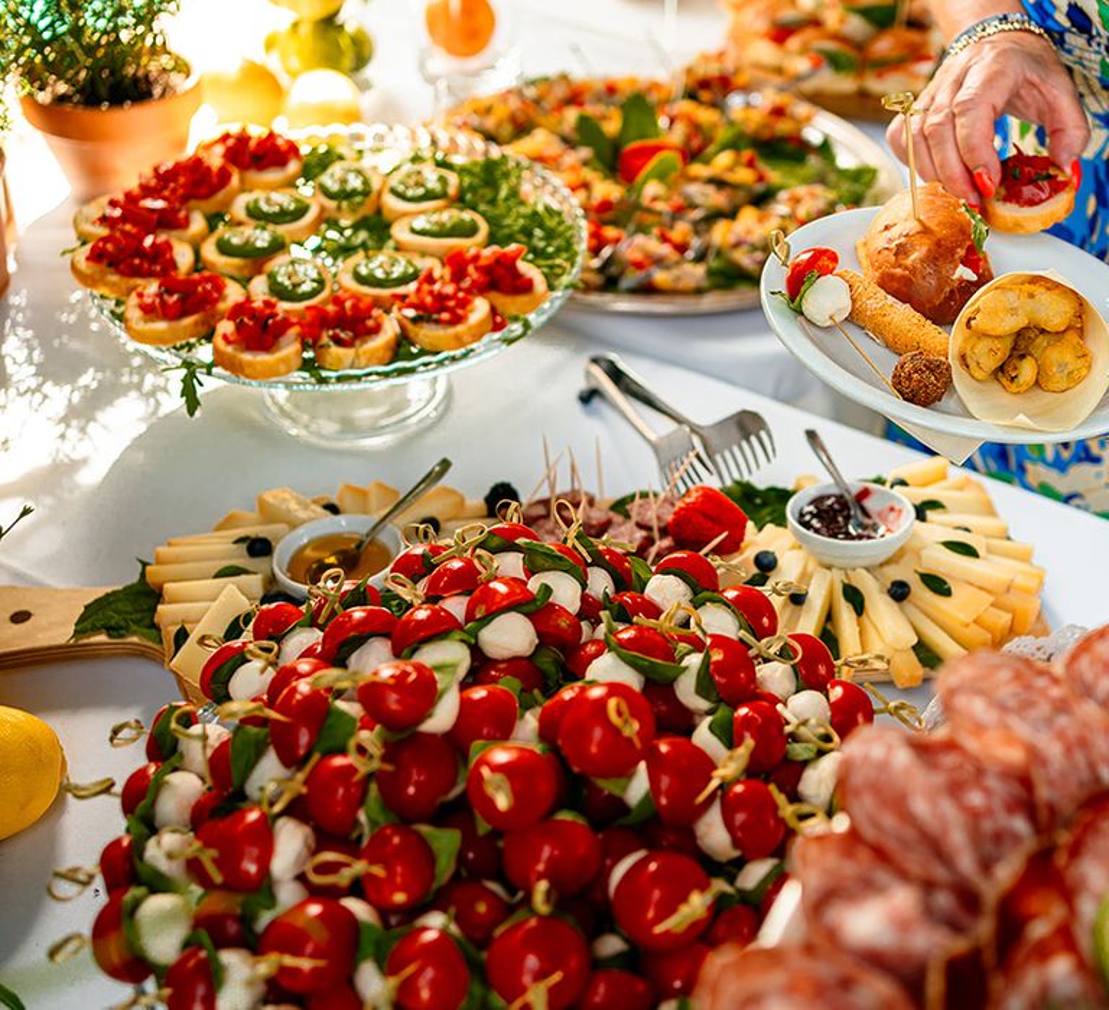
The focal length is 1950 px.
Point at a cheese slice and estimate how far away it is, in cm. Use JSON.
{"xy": [201, 570], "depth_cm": 116.9}
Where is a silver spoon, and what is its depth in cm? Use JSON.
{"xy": [380, 524], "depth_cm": 117.2}
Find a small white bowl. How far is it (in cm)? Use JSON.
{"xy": [324, 531], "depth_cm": 117.9}
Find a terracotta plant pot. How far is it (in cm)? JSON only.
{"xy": [114, 137], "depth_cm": 153.7}
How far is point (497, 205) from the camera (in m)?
1.457
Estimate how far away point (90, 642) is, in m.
1.141
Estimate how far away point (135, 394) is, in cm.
140.7
